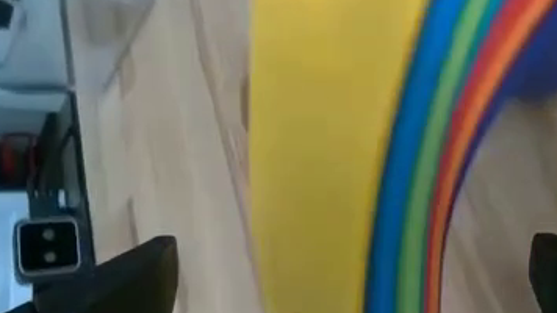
Question: how far is the stacked handles at (396,183) from the surface at (418,190) in real life
Use meters.
Answer: 0.004 meters.

Question: I wonder if the surface at (406,3) is further away from the camera than the surface at (484,233).
(A) Yes
(B) No
Answer: (B)

Question: What is the depth value of the stacked handles at (396,183)?
(A) 0.194 meters
(B) 0.077 meters
(C) 0.122 meters
Answer: (B)

Question: What depth would a depth sensor at the camera report for the surface at (293,152)?
(A) 0.089 meters
(B) 0.132 meters
(C) 0.060 meters
Answer: (A)

Question: How much distance separates the camera from the surface at (418,190)?
(A) 0.077 meters
(B) 0.161 meters
Answer: (A)

Question: Where along the depth axis is the surface at (315,271), counting from the camera?
(A) 0.039 meters
(B) 0.059 meters
(C) 0.091 meters
Answer: (C)

Question: Estimate the distance from the camera to the surface at (418,291).
(A) 0.084 meters
(B) 0.143 meters
(C) 0.418 meters
(D) 0.244 meters
Answer: (A)

Question: From where this photo was taken, how far away is the surface at (380,161)?
(A) 0.076 meters
(B) 0.040 meters
Answer: (A)

